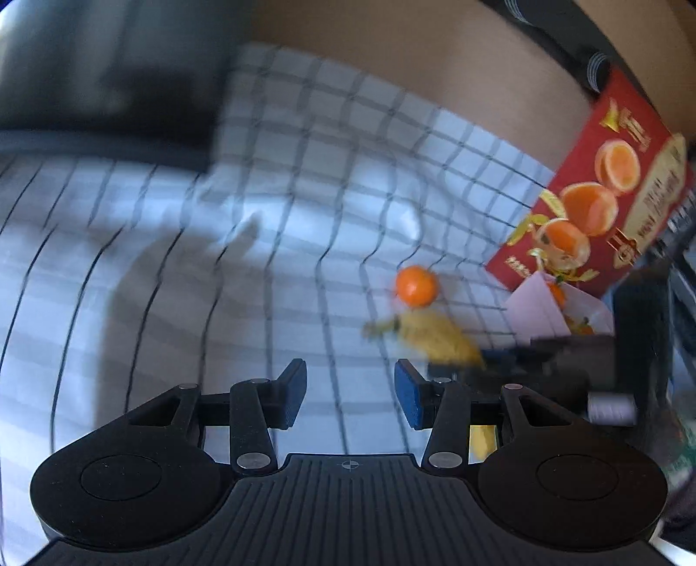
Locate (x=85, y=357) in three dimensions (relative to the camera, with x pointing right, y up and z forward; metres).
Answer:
(-0.142, -0.038, 0.131)

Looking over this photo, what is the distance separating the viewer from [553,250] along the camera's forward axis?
370mm

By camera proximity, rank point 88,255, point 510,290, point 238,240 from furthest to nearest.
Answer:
1. point 510,290
2. point 238,240
3. point 88,255

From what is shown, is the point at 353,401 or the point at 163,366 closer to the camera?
the point at 163,366

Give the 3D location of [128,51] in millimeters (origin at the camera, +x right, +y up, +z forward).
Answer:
(-128, 137, 118)

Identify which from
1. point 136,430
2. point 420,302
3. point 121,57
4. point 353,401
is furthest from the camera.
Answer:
point 420,302

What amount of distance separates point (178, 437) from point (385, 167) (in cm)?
30.0

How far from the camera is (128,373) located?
0.489 feet

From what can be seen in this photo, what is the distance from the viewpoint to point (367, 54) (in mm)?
266

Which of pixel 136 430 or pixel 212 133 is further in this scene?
pixel 212 133

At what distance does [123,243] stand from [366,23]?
29.0 centimetres

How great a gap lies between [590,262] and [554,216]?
0.320ft

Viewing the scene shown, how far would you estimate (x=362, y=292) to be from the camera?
30.6 centimetres

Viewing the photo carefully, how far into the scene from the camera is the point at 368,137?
0.324m

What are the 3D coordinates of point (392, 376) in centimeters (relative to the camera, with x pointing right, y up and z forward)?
(3.5, -7.2, 25.4)

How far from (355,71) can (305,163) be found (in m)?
0.113

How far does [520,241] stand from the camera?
389 mm

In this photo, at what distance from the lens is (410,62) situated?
0.276m

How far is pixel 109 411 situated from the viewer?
128 mm

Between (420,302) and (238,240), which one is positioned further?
(420,302)

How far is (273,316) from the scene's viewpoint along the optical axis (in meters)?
0.251

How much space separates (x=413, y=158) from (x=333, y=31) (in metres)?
0.173
